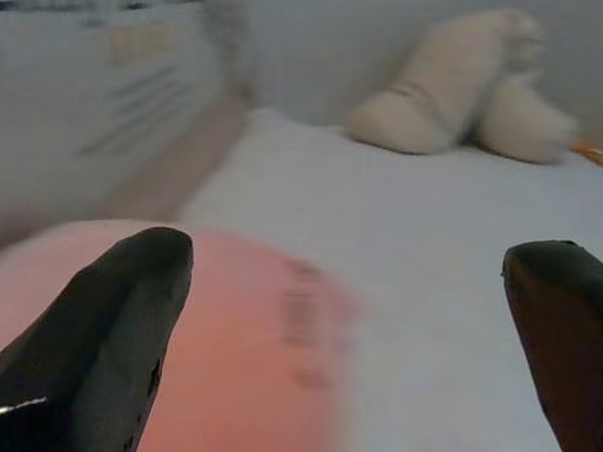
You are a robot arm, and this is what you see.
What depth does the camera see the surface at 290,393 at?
24.3 centimetres
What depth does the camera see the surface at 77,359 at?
6.2 centimetres
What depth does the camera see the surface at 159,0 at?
67.8 centimetres
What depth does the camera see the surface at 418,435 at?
35.5 centimetres
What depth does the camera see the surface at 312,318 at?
30.6 centimetres
